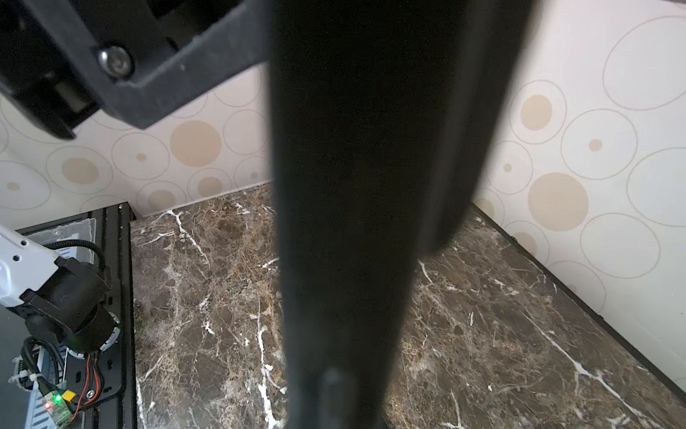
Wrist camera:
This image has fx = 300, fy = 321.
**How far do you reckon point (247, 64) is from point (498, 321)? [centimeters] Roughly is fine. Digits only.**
56

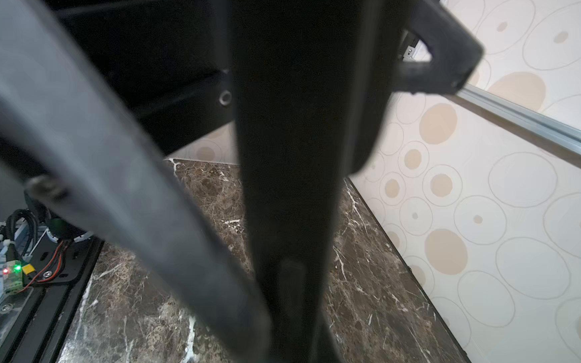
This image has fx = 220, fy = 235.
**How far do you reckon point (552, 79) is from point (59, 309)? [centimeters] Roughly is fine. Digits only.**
91

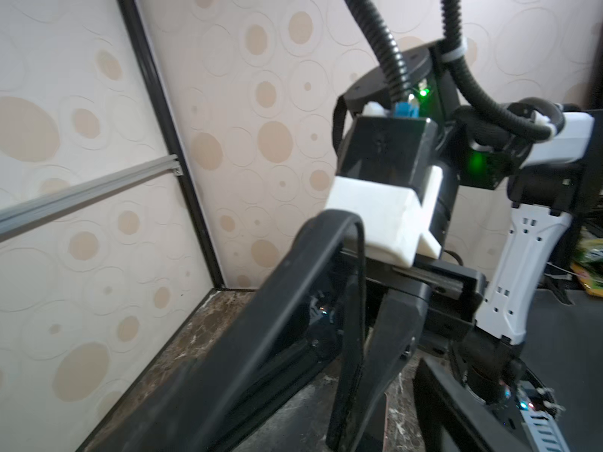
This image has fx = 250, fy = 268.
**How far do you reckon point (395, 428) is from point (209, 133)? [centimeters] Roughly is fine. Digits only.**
79

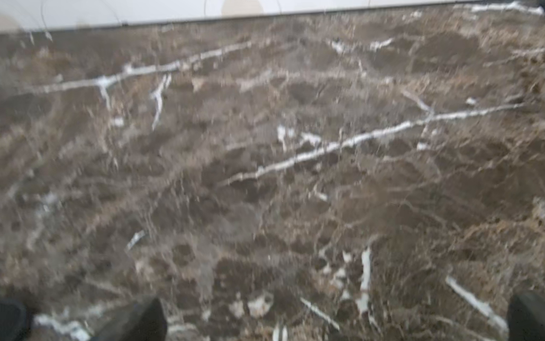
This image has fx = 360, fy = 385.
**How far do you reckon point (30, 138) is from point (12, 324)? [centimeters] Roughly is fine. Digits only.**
17

